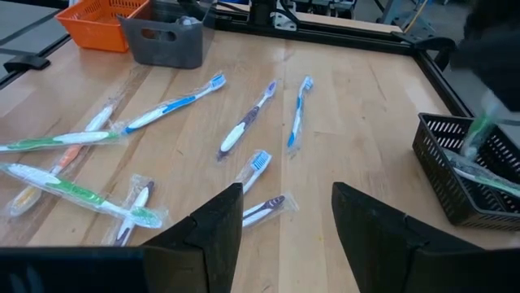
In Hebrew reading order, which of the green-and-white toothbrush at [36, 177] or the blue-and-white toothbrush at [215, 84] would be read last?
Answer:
the green-and-white toothbrush
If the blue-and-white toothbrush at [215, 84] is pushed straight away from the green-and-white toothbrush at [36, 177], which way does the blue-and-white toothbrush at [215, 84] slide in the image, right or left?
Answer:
right
